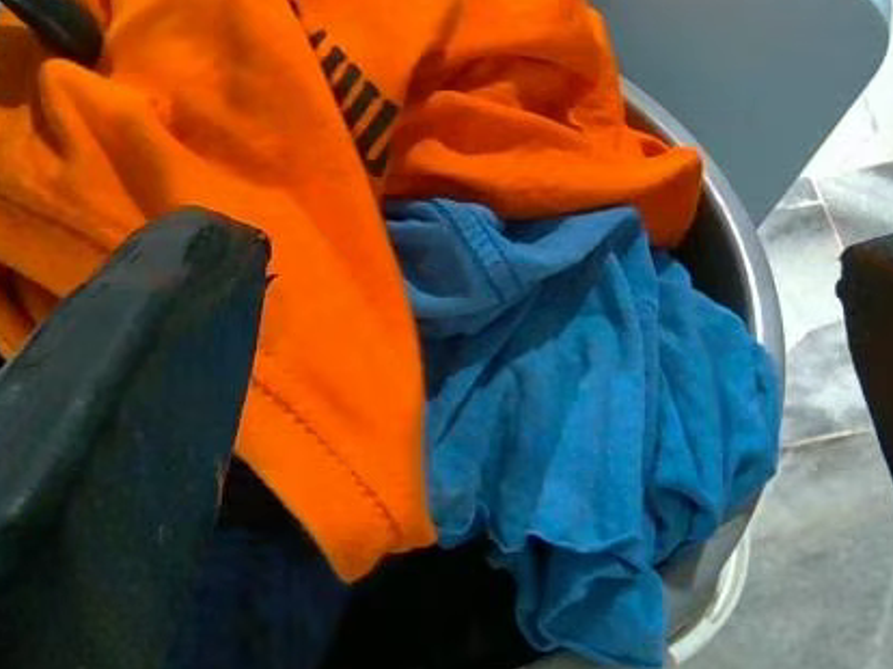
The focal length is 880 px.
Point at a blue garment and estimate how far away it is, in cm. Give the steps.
Position in the image: (602, 402)
Opposite edges: (568, 215), (638, 668)
Size in pixels = sqrt((638 - 568)^2 + (668 - 215)^2) = 458 px
True size: about 13.3 cm
Depth = focal length * true size / size in pixels = 880 * 13.3 / 458 = 25.6 cm
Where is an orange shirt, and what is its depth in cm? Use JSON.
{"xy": [324, 46], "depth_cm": 23.5}
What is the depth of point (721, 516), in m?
0.275
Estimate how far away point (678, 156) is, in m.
0.310
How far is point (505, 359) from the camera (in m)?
0.268
